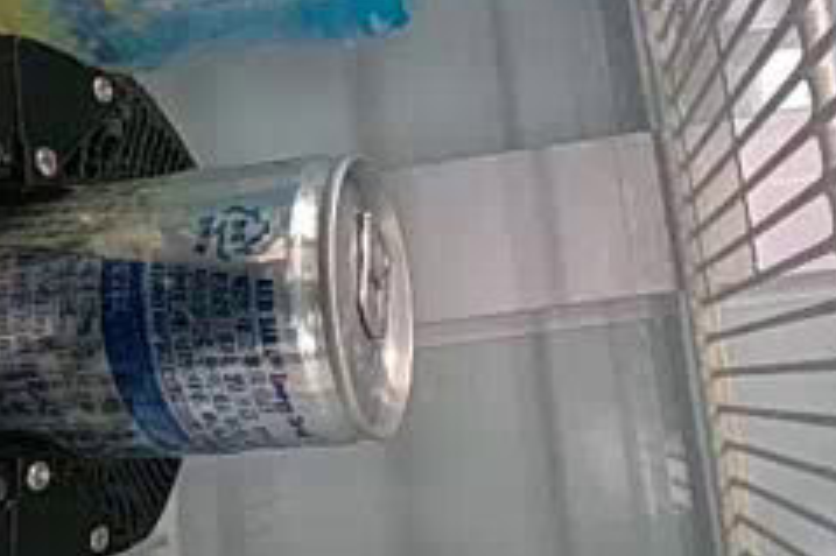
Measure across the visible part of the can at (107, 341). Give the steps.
Real span: about 5.0 cm
Edge pixels: (94, 192), (117, 456)
Apparent span = sqrt((117 - 94)^2 + (456 - 192)^2) = 265 px
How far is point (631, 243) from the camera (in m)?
0.382
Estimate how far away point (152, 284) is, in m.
0.129
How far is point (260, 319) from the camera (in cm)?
12.7
